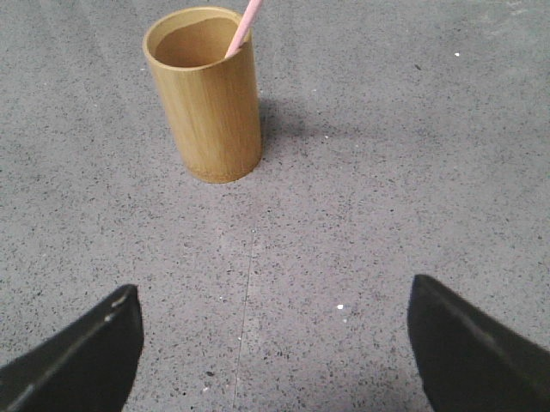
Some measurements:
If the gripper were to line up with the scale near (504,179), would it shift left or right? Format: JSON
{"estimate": null}
